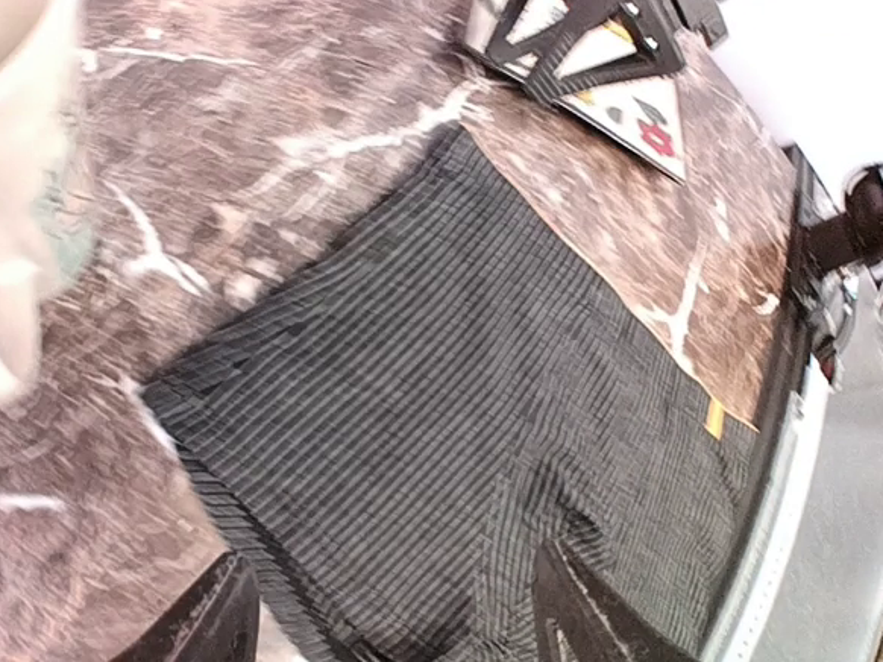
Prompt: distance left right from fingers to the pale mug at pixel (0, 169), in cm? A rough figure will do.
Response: 9 cm left

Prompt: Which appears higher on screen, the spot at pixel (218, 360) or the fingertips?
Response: the spot at pixel (218, 360)

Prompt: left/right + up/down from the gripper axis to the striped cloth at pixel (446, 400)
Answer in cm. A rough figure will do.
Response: 3 cm right, then 6 cm down

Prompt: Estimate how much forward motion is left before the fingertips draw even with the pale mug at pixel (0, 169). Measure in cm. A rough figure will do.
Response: 4 cm

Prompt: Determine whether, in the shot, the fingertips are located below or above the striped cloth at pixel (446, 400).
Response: below

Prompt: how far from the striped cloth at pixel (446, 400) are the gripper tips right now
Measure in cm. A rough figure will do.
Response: 16 cm

